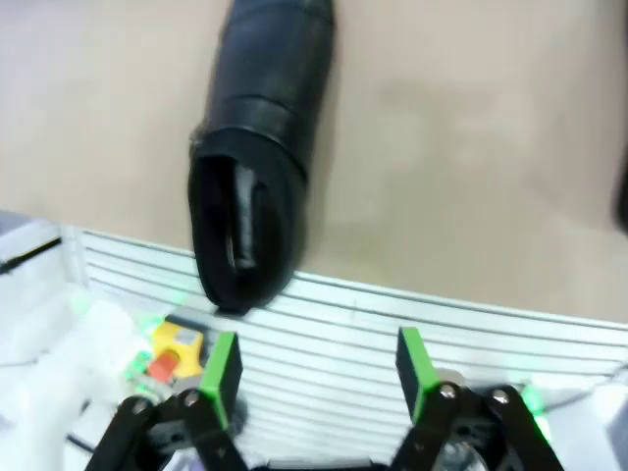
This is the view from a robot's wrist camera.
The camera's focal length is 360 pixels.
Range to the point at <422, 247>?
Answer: 10.9 inches.
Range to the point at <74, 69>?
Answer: 11.1 inches.
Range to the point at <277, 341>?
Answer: 20.3 inches.
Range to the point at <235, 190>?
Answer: 8.1 inches.
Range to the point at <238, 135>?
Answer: 7.2 inches.
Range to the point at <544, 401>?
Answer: 17.7 inches.
